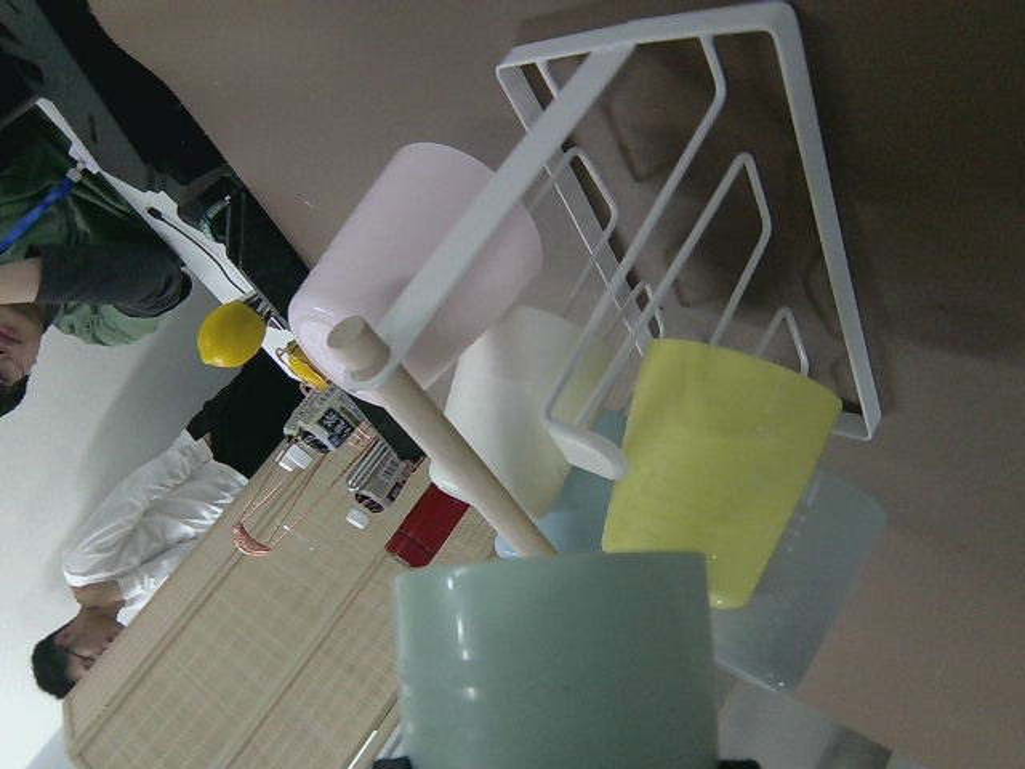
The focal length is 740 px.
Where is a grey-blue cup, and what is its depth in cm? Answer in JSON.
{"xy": [564, 660], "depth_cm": 11.9}
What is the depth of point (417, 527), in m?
0.998
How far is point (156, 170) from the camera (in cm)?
61.1
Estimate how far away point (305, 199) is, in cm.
57.4
